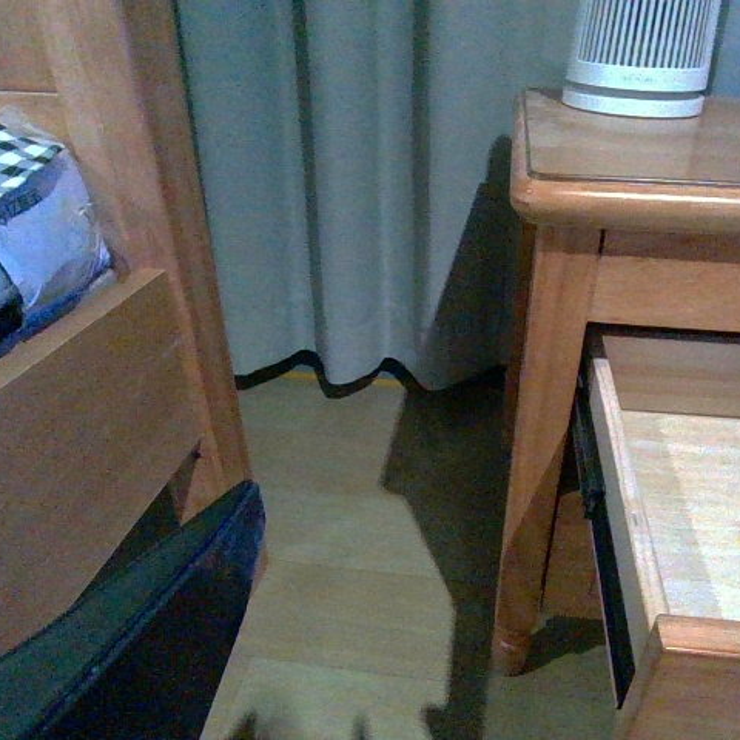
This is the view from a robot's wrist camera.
What advance is still needed to bring the fingertips level with the drawer located at (703, 423) (millimeters)?
=> 261
Looking at the image, how far left or right of the fingertips is the drawer located at (703, 423) (millimeters)? Use signs: + is right.
=> 160
